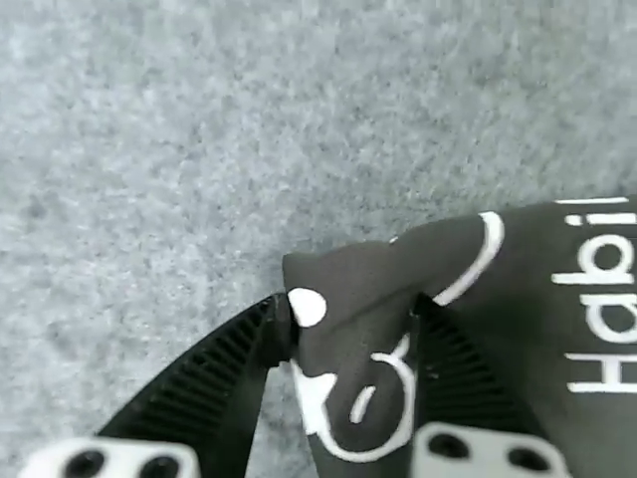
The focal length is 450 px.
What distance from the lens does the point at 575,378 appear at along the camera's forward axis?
0.120m

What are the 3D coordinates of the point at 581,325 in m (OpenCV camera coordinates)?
(0.072, 0.024, 0.119)

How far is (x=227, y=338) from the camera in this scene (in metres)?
0.108

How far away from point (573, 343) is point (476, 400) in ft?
0.156

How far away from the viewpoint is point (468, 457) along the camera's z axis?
0.074m

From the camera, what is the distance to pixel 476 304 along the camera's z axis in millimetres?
123

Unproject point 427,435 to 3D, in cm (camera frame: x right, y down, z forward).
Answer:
(2.1, 3.4, 7.7)

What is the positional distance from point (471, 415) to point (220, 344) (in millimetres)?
56

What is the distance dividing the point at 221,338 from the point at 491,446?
0.061m

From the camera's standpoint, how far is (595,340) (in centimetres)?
11.8

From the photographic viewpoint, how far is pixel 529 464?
0.246ft

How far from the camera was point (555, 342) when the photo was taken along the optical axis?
119mm

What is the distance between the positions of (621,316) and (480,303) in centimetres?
3.5

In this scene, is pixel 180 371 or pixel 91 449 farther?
pixel 180 371

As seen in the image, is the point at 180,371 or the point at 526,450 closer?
the point at 526,450

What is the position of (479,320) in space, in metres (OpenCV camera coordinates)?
(0.047, 0.023, 0.122)

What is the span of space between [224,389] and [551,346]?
0.085 meters

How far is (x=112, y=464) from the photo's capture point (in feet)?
0.235

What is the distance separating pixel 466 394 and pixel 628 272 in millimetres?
65

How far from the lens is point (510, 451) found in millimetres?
75
